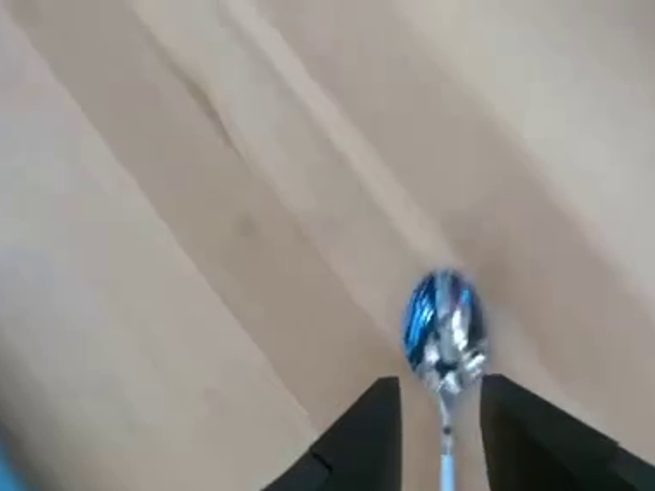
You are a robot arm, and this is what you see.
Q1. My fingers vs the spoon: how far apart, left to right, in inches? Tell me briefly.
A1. 0.4 in right, roughly.

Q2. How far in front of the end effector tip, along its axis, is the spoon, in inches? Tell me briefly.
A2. Roughly 4.1 in.

